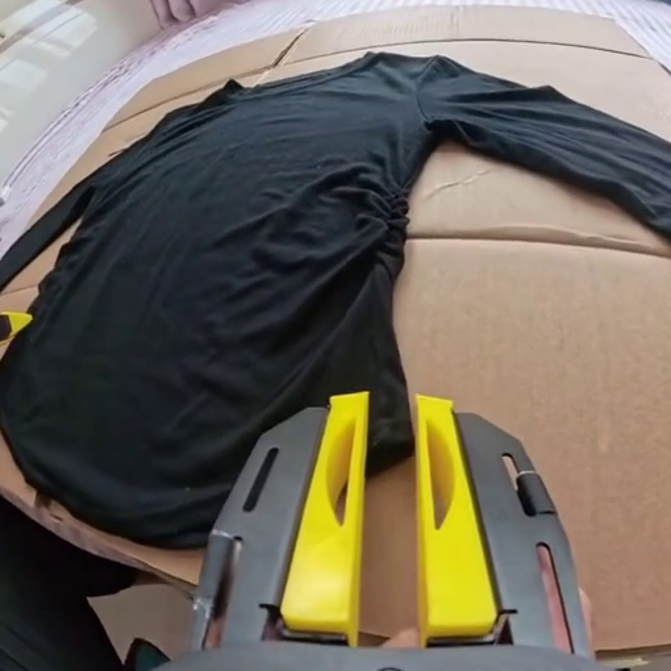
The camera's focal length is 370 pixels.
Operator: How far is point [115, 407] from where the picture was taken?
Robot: 41.6 cm
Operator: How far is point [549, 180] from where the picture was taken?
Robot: 40.1 cm
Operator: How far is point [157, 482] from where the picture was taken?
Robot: 34.9 cm
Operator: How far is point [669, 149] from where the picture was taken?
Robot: 37.5 cm
